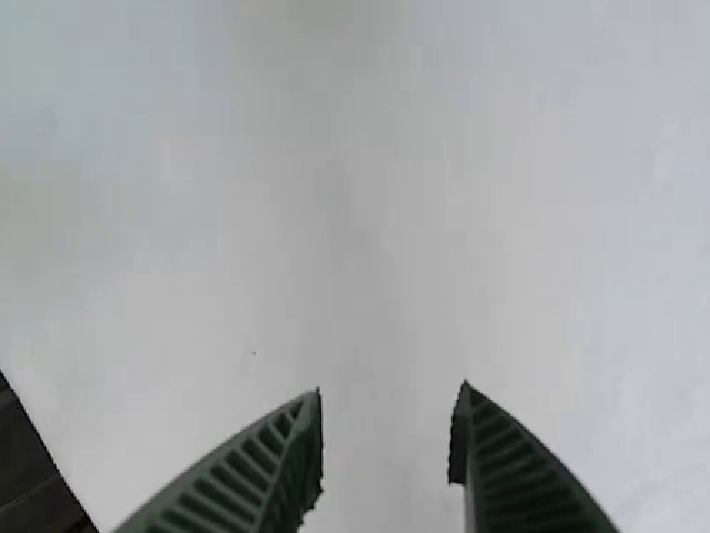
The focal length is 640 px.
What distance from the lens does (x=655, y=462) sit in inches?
9.85

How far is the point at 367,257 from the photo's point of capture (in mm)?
254

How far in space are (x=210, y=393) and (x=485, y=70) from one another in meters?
0.17

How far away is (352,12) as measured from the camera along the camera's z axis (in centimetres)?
25.3

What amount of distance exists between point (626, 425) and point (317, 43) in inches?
7.51

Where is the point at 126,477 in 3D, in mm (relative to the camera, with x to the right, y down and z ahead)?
(-92, 85, 260)

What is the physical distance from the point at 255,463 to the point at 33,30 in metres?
0.23

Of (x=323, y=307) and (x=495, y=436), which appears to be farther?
(x=323, y=307)

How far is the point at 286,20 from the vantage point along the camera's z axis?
25.4 centimetres

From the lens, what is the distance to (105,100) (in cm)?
25.7

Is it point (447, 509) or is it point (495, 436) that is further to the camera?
point (447, 509)

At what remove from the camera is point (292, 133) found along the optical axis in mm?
255

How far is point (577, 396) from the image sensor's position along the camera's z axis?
0.825ft

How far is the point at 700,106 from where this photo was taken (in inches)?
9.74

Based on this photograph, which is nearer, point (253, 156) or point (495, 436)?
point (495, 436)

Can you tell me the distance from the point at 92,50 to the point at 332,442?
18.1 cm

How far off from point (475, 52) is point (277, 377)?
0.489ft

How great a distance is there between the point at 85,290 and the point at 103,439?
0.06 metres

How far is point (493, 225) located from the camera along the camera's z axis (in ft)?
0.83

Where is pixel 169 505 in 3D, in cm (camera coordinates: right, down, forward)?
(-2.6, 3.4, 9.2)

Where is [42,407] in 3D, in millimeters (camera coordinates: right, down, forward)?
(-126, 57, 261)
